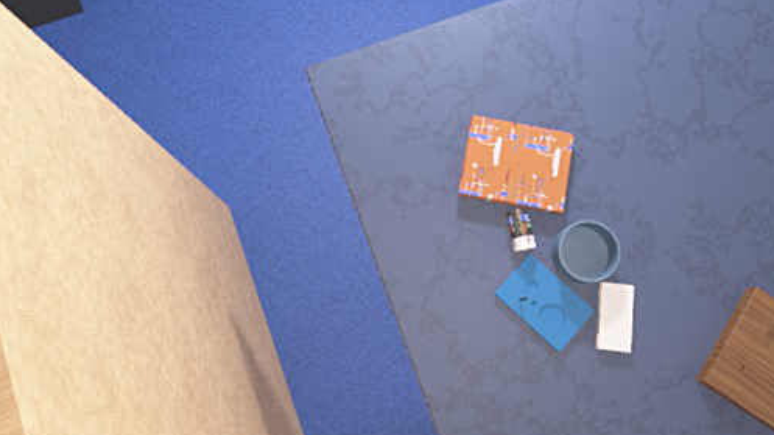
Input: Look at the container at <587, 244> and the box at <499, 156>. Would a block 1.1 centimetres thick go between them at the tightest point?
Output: Yes.
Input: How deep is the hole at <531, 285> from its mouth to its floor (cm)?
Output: 0.4
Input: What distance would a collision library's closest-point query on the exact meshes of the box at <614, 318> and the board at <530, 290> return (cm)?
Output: 0.8
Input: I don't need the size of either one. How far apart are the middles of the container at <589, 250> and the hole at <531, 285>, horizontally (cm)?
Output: 9.3
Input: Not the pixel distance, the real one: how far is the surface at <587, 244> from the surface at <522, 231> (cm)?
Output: 11.3
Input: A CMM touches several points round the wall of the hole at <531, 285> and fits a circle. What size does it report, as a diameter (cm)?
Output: 1.9
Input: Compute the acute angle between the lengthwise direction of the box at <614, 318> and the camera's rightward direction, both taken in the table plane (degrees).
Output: 83
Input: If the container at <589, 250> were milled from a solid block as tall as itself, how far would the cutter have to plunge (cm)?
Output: 4.2
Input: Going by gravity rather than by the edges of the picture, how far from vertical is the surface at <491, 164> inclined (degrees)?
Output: 90
